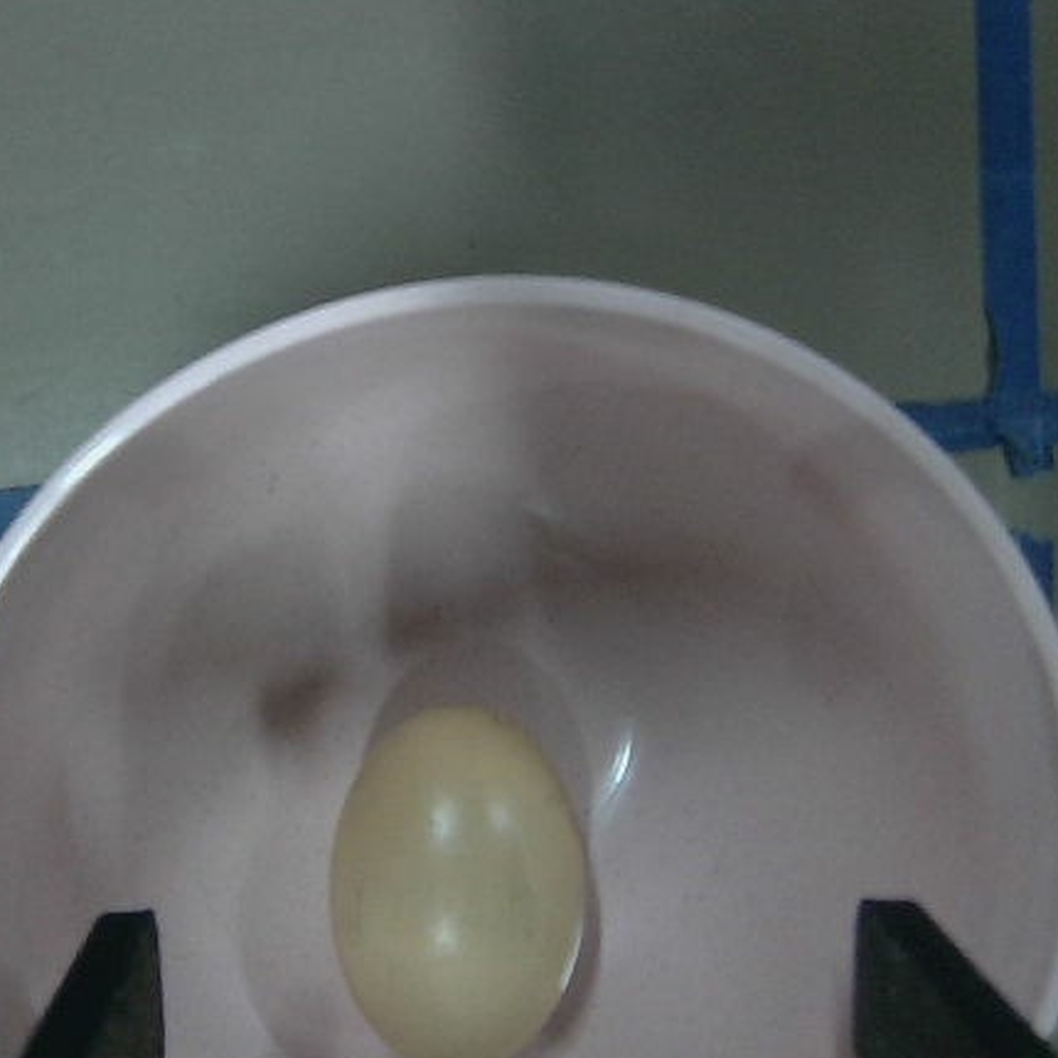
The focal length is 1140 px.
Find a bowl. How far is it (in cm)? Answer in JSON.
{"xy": [596, 513], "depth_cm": 19.6}
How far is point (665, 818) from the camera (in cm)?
20.7
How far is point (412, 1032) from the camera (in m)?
0.182
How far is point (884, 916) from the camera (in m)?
0.139
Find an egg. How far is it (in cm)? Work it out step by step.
Position in the image: (456, 891)
Opposite edges: (330, 890), (586, 890)
Span in the image = 586 - 330 = 256 px
Real span ~ 4.2 cm
Distance from the camera = focal length * real span / span in the image = 1140 * 4.2 / 256 = 18.7 cm
